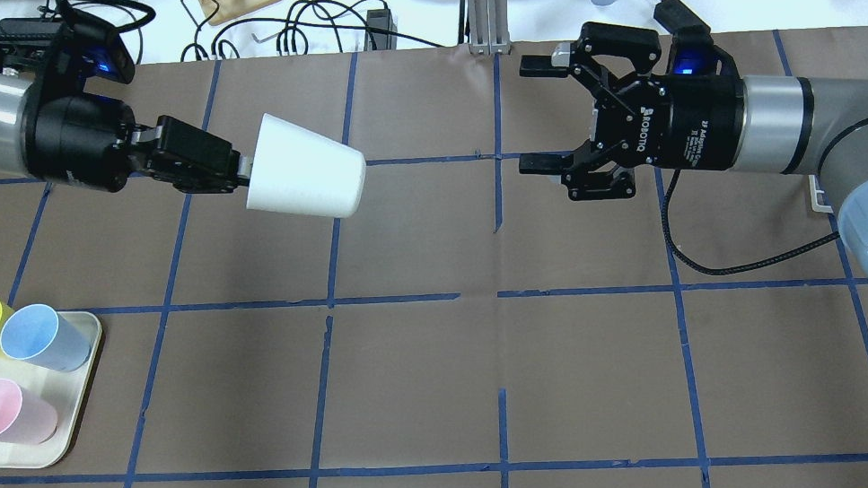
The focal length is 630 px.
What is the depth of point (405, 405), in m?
0.828
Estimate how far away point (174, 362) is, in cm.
86.9
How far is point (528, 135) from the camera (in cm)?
99.5
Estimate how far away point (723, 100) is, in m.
0.471
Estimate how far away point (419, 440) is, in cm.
80.5
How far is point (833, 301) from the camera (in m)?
0.855
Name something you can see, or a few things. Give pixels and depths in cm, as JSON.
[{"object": "black cable bundle", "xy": [315, 2], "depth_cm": 124.7}, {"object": "aluminium frame post", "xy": [487, 1], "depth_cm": 97.0}, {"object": "pink plastic cup", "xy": [0, 410], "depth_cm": 81.3}]
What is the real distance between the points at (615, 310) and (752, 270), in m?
0.197
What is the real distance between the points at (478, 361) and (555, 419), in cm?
12.7
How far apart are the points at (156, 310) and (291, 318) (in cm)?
20.0
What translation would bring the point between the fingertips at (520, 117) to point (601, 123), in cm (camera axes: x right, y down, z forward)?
6.5, 1.0, -1.6
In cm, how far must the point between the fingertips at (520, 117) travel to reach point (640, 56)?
10.9
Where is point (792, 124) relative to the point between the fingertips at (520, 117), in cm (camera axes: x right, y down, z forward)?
20.1, 2.2, -5.5
